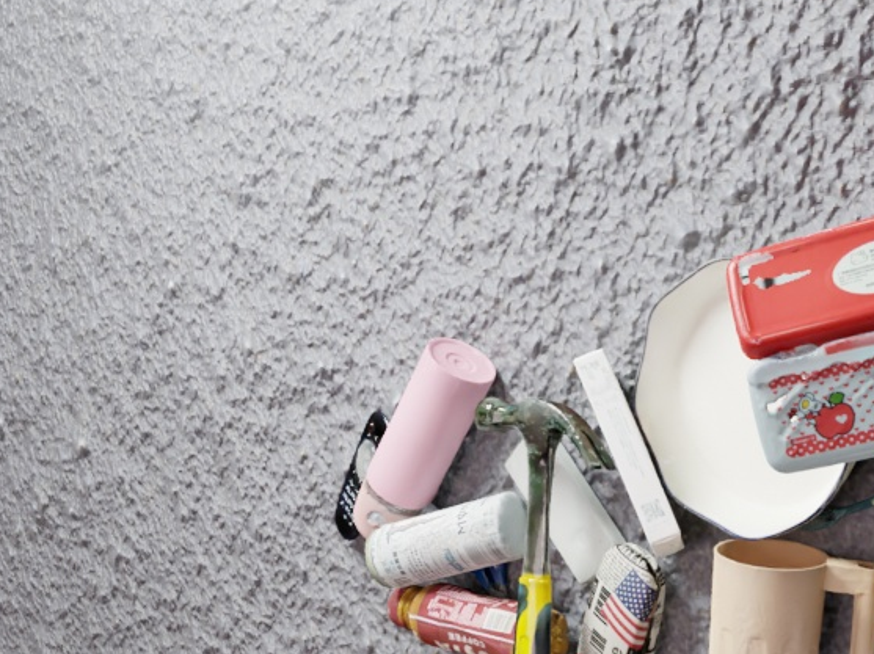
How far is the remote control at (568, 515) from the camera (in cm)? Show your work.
Edges: (517, 443), (597, 570)
Real size parallel to the image plane ≈ 12.6 cm
Size in the image = √((597 - 517)² + (570 - 443)²) = 150 px
Focal length ≈ 1440 px
Depth = focal length · real size / size in the image = 1440 · 12.6 / 150 = 121.0 cm
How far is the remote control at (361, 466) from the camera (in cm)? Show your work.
Edges: (375, 410), (343, 539)
Real size parallel to the image plane ≈ 12.6 cm
Size in the image = √((375 - 343)² + (539 - 410)²) = 133 px
Depth = focal length · real size / size in the image = 1440 · 12.6 / 133 = 136.4 cm
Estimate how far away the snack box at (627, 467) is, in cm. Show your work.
Edges: (587, 353), (673, 555)
Real size parallel to the image plane ≈ 17.0 cm
Size in the image = √((673 - 587)² + (555 - 353)²) = 220 px
Depth = focal length · real size / size in the image = 1440 · 17.0 / 220 = 111.3 cm
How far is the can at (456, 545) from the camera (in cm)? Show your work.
Edges: (365, 565), (528, 521)
Real size parallel to the image plane ≈ 14.5 cm
Size in the image = √((528 - 365)² + (565 - 521)²) = 169 px
Depth = focal length · real size / size in the image = 1440 · 14.5 / 169 = 123.6 cm
